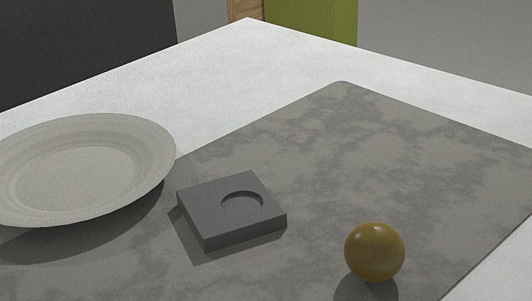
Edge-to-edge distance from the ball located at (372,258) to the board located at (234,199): 0.057 meters
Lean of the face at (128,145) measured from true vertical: 66°
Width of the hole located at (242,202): 0.033 meters
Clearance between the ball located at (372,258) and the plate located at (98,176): 0.161 meters
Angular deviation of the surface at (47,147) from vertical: 66°
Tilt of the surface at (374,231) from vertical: 80°
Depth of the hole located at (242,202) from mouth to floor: 0.004 meters
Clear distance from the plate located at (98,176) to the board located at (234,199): 0.014 meters
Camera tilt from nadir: 59°
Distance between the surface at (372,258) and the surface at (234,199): 0.134 meters
